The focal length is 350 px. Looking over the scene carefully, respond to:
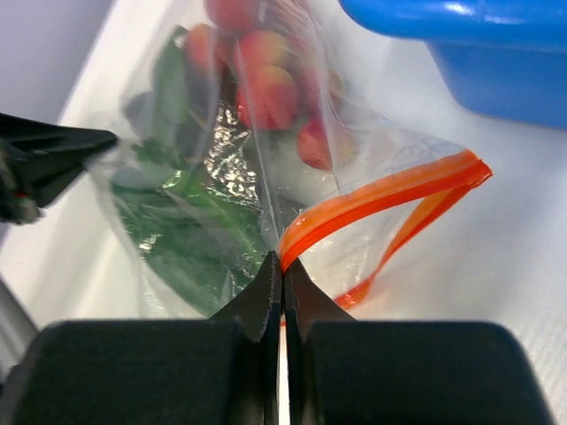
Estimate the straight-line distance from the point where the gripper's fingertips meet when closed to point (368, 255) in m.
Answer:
0.09

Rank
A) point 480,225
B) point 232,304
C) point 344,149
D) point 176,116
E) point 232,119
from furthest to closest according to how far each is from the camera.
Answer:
point 176,116 > point 232,119 > point 344,149 > point 480,225 > point 232,304

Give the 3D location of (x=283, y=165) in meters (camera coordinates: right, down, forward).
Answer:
(-0.003, -0.036, 0.242)

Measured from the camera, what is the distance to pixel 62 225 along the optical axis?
0.41m

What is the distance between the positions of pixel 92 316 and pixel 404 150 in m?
0.33

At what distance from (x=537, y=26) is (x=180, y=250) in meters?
0.24

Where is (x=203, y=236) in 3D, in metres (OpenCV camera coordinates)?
(-0.061, 0.015, 0.255)

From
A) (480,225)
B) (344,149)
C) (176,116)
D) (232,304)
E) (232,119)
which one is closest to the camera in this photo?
(232,304)

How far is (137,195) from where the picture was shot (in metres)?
0.28

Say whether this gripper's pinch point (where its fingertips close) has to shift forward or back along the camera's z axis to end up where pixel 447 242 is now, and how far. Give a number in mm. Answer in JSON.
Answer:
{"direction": "forward", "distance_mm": 52}

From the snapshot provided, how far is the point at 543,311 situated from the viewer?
0.17m

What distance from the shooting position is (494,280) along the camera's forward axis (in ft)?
0.61

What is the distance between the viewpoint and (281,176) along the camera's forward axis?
9.53 inches

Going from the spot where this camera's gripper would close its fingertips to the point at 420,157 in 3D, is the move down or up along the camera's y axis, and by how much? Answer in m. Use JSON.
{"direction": "up", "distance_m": 0.056}

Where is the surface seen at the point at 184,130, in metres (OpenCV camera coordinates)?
(-0.082, -0.069, 0.279)

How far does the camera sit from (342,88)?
25.9 cm

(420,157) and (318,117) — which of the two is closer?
(420,157)

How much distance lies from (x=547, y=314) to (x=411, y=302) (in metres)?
0.07

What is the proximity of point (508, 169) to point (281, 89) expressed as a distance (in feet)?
0.49

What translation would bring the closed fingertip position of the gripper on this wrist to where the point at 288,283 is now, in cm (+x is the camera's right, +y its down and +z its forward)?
(0.2, 0.1, -4.3)

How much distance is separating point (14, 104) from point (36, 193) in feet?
0.96

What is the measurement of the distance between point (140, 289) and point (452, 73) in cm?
29.3

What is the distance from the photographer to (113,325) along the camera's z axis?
0.04 meters

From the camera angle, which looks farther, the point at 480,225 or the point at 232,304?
the point at 480,225

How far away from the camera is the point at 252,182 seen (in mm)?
246

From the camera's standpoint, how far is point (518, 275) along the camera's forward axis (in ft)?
0.59

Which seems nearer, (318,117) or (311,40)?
(318,117)
